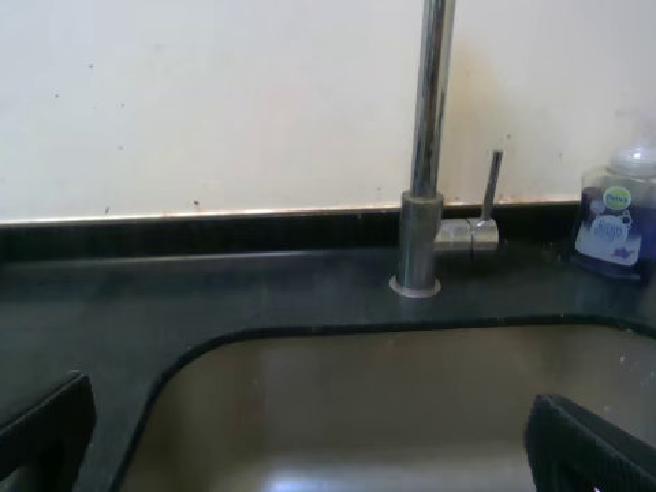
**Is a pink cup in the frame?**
no

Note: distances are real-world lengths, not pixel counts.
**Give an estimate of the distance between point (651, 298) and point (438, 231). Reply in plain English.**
A straight line from point (651, 298) to point (438, 231) would be 19.4 centimeters long.

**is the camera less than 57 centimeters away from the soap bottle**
yes

